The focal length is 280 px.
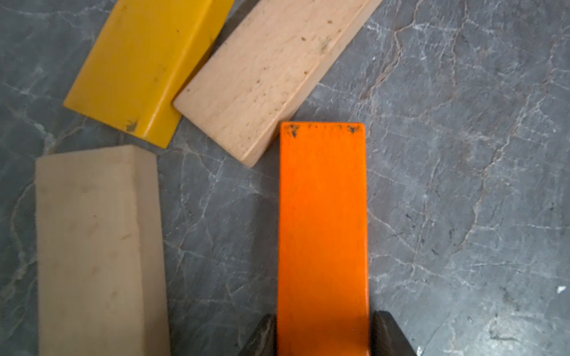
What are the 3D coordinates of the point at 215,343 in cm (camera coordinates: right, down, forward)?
(-2.3, 5.2, 9.8)

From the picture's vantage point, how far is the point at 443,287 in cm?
9.2

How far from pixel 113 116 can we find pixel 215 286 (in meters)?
0.062

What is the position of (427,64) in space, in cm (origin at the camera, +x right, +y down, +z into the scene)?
(5.7, -4.2, 10.2)

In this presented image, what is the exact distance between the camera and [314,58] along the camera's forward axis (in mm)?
92

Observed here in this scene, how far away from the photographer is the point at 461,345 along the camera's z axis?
0.089 meters

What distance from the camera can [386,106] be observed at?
10.1 centimetres

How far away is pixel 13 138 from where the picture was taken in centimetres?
11.4

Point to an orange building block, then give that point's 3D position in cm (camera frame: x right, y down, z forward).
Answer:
(322, 232), at (1.1, 1.5, 8.0)

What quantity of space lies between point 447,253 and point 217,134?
0.089m

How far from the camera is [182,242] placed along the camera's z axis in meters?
0.103

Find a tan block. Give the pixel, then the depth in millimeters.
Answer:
(282,51), 94 millimeters

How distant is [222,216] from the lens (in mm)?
103

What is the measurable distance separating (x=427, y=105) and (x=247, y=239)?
83 millimetres

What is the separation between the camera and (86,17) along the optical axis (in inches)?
4.62

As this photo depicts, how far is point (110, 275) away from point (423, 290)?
0.332 feet

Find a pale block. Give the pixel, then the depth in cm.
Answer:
(99,283), 9.2 cm

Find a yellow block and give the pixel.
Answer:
[160, 35]

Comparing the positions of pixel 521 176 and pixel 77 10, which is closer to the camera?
pixel 521 176
